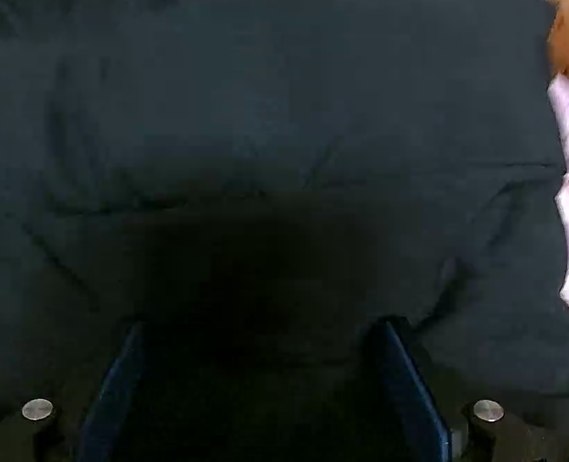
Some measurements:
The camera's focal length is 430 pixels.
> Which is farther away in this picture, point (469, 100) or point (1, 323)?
point (469, 100)
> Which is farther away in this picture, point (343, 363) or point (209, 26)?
point (209, 26)
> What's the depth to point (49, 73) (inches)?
5.8 inches
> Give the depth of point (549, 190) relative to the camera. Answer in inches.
5.7 inches
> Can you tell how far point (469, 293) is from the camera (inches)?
5.2 inches
